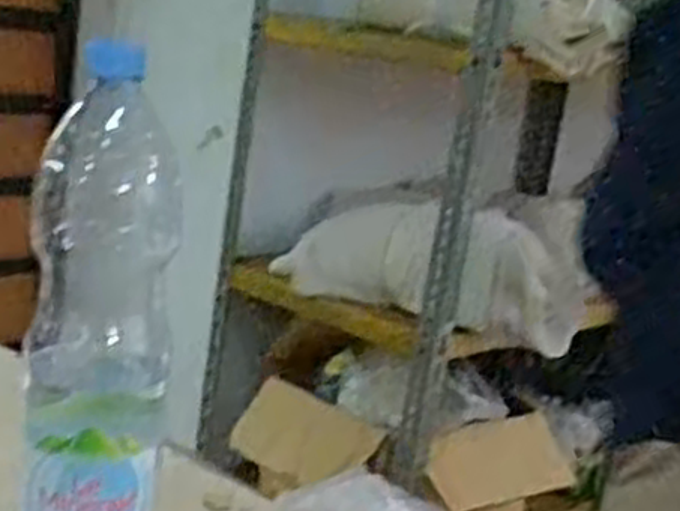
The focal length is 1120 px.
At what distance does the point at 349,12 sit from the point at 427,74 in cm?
21.2

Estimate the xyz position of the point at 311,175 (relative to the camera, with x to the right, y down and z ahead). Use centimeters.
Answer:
(-4.9, -13.9, 194.6)

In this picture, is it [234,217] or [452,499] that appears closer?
[452,499]

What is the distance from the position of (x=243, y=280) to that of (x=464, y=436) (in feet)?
1.610

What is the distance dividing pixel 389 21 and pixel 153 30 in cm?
50.6

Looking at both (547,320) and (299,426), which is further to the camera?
(299,426)

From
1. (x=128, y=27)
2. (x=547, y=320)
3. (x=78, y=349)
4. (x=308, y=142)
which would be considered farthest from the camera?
(x=128, y=27)

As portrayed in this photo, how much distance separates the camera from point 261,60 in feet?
6.432

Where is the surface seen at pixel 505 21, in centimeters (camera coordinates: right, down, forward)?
(24.2, -34.2, 166.6)

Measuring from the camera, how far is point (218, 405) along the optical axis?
6.896 ft

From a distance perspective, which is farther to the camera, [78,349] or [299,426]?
[299,426]

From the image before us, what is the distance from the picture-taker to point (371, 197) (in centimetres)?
187.2

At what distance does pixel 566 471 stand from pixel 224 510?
128.8cm

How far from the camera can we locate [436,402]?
1772mm

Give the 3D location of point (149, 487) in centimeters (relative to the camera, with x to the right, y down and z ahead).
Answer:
(-11.4, 13.8, 66.2)

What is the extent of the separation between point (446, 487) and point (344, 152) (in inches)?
22.81

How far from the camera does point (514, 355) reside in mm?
1853

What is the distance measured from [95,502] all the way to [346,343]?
1.245 m

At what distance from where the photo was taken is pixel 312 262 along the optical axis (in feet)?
6.216

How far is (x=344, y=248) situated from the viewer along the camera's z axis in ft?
6.037

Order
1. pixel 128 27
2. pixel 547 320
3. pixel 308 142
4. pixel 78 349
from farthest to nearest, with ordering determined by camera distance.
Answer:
pixel 128 27 → pixel 308 142 → pixel 547 320 → pixel 78 349

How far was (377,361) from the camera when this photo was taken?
1817 millimetres

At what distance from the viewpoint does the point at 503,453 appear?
188.9 centimetres
